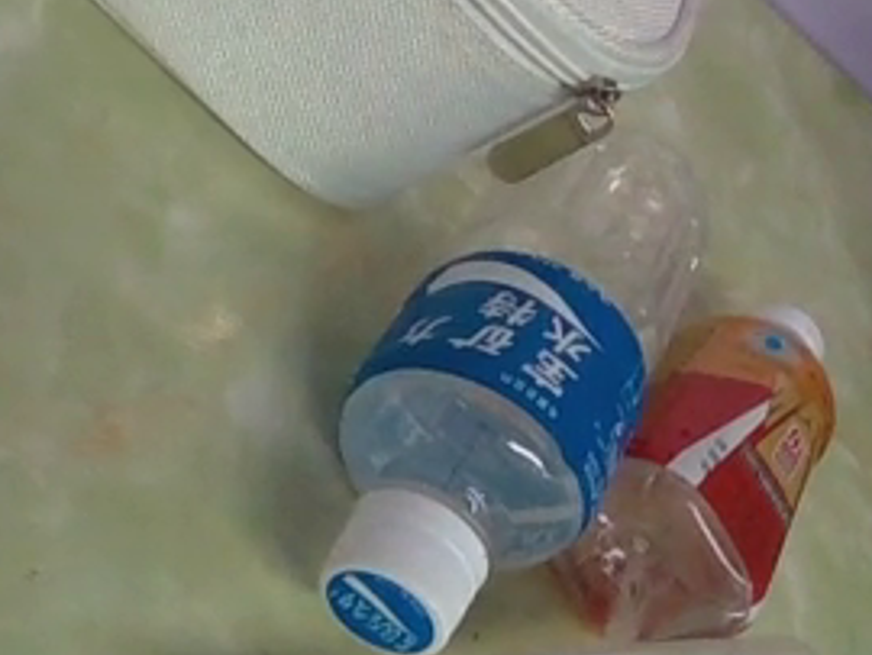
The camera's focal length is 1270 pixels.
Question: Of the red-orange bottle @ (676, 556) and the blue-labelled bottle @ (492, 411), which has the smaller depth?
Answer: blue-labelled bottle

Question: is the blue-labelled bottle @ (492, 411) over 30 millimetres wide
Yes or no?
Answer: yes

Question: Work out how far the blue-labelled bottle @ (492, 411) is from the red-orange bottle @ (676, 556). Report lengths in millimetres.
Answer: 80

